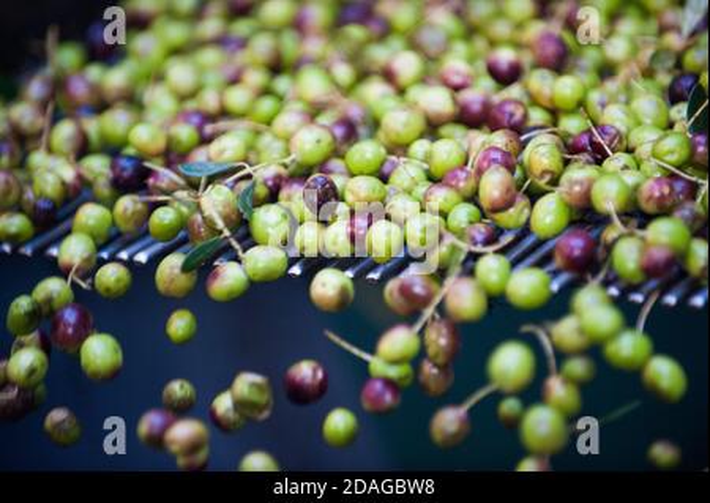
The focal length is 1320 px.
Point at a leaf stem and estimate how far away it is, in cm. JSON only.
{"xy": [347, 346], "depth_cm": 48.6}
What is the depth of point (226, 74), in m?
0.671
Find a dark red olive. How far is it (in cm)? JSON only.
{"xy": [71, 327], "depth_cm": 51.3}
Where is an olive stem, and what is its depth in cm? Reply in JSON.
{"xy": [254, 167], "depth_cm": 55.6}
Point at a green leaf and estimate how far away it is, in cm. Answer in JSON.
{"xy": [204, 169], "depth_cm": 55.6}
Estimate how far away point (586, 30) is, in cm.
63.0
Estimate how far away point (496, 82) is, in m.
0.623
